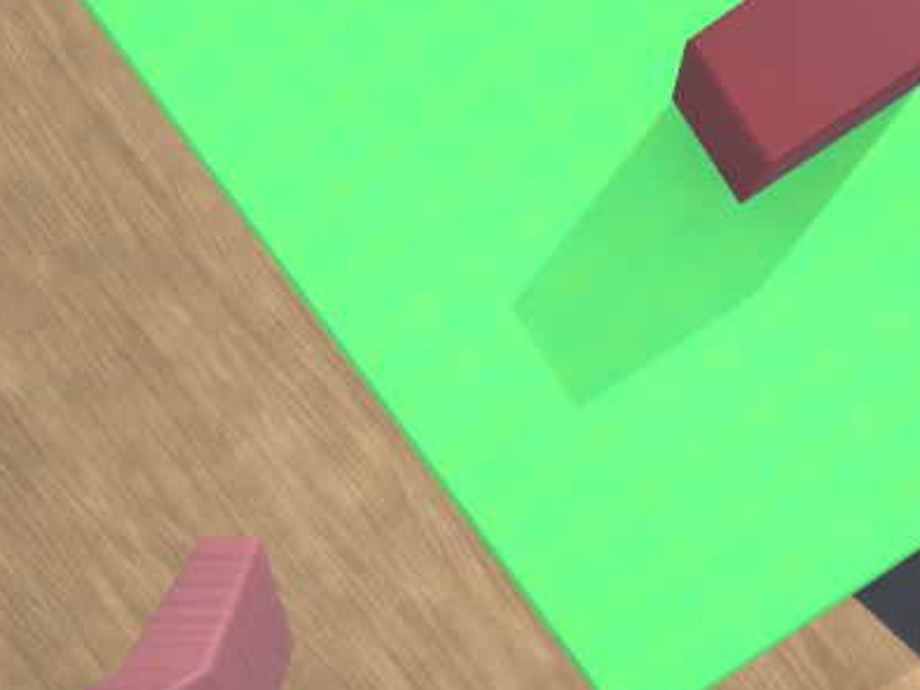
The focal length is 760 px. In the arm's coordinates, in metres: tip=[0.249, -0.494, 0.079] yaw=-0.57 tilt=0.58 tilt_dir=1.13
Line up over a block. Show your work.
Block: at (825, 45)
Where the gripper would land: (608, 502)
Gap right in the image ≈ 0.038 m
Gap up in the image ≈ 0.086 m
Image right, in the arm's axes = (cos(yaw), sin(yaw)) = (cos(-0.57), sin(-0.57)) = (0.842, -0.540)
Image up, in the arm's axes = (-sin(yaw), cos(yaw)) = (0.540, 0.842)
Move = gap right * image right + gap up * image up = 0.038 * (0.842, -0.540) + 0.086 * (0.540, 0.842) = (0.078, 0.052) m
Target = tip + move = (0.249, -0.494) + (0.078, 0.052) = (0.327, -0.442) m
Distance to move = sqrt(0.078^2 + 0.052^2) = 0.094 m
Lined up before moving (within 0.02 m)? 0.094 >= 0.02, so no
